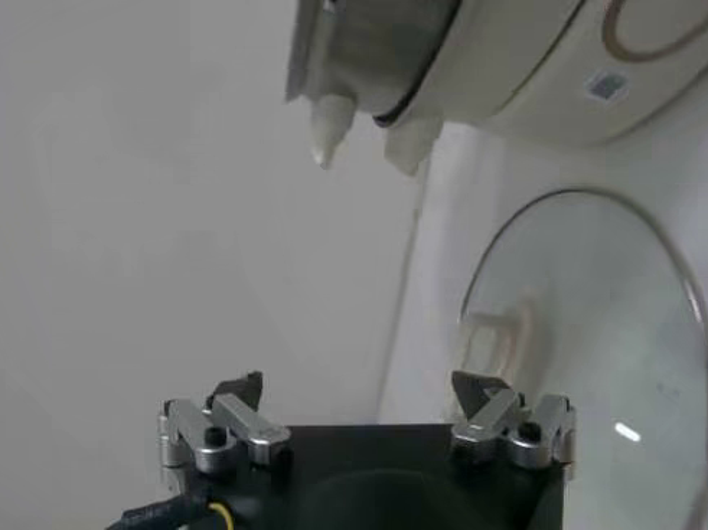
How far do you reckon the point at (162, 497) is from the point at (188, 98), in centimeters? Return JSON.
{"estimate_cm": 58.9}

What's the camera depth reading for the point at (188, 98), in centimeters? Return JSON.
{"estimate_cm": 62.0}

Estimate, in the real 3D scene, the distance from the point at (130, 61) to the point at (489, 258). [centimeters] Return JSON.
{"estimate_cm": 51.1}

